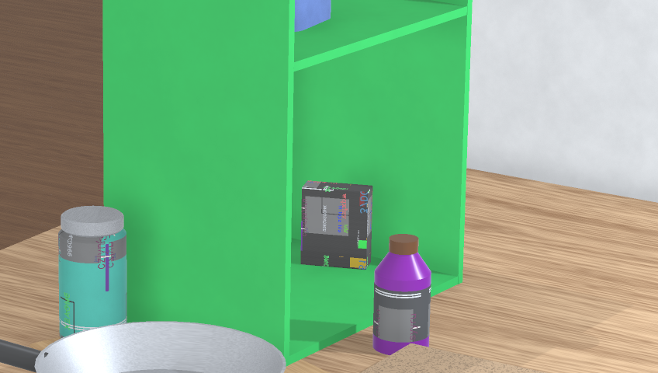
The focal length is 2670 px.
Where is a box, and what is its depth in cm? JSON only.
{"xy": [336, 224], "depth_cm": 293.9}
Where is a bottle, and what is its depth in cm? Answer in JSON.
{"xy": [401, 297], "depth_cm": 269.6}
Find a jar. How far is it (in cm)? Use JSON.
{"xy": [91, 269], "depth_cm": 268.6}
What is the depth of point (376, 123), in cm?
294.9
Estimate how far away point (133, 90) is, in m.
2.705
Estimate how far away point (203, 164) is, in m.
2.674
